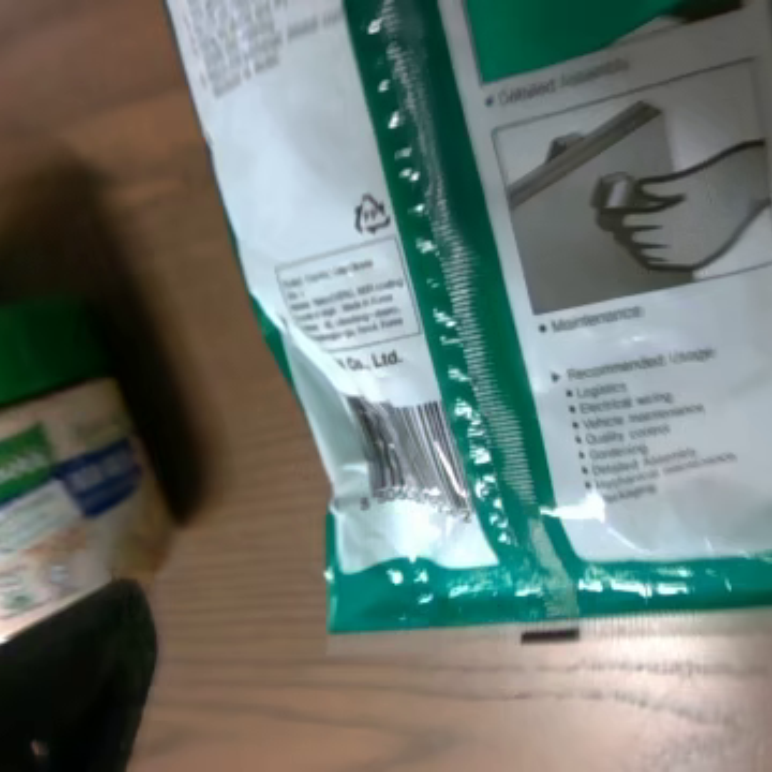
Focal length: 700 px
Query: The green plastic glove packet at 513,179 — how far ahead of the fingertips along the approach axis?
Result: In the pointing direction, the distance still to close between the jaws and the green plastic glove packet at 513,179 is 7.7 cm.
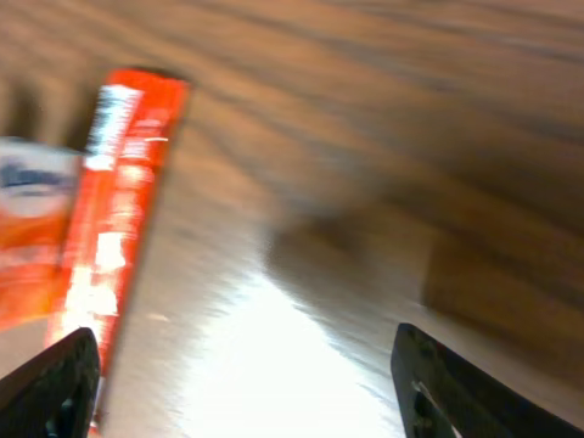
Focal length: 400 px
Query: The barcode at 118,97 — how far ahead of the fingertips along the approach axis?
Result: In the pointing direction, the distance still to close between the jaws and the barcode at 118,97 is 8.5 cm.
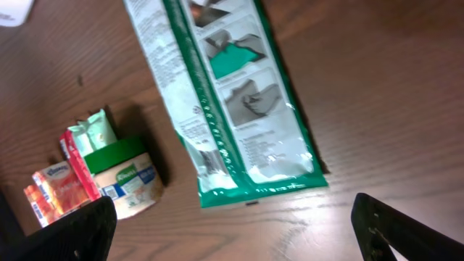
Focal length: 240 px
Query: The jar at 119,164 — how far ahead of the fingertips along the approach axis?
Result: In the pointing direction, the distance still to close between the jaws and the jar at 119,164 is 14.5 cm.
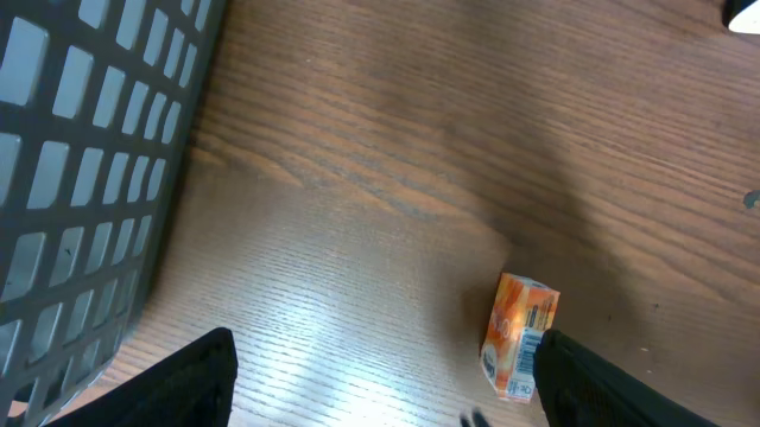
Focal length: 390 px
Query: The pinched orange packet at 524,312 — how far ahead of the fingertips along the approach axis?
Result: In the pointing direction, the distance still to close between the jaws and the pinched orange packet at 524,312 is 12.1 cm.
